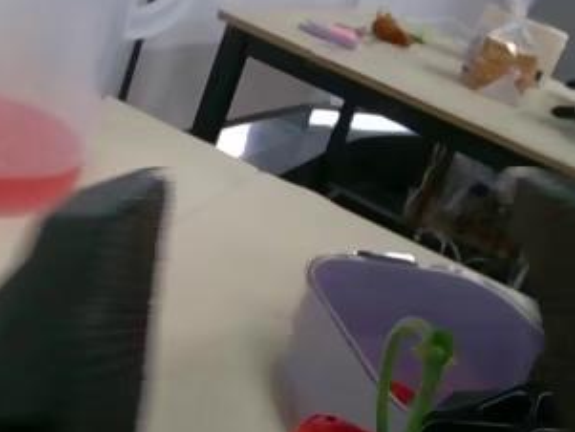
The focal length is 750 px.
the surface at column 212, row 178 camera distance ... 0.69 m
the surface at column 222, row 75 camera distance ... 1.43 m
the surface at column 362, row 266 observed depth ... 0.45 m
